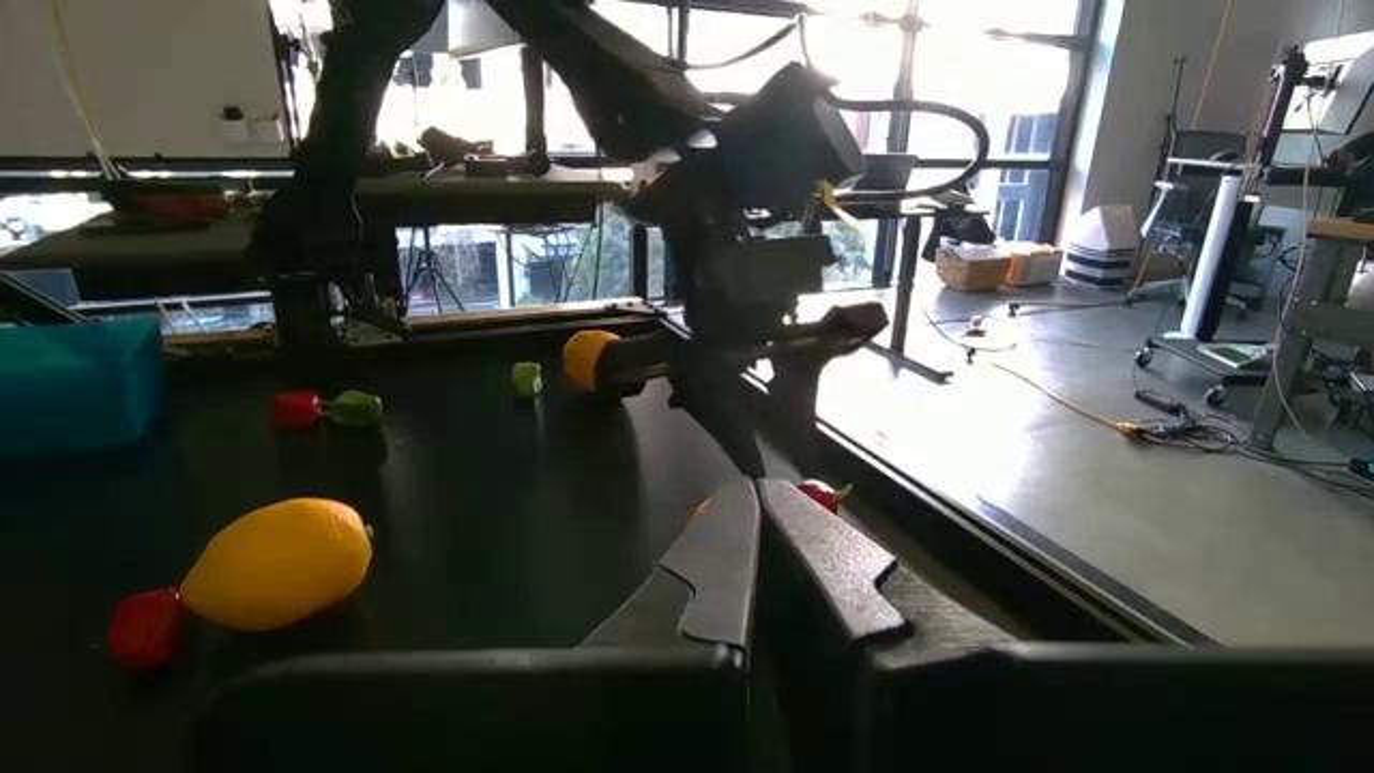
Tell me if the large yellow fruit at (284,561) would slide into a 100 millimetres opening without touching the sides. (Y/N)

Y

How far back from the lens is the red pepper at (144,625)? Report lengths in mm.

about 306 millimetres

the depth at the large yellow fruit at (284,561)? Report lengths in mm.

about 316 millimetres

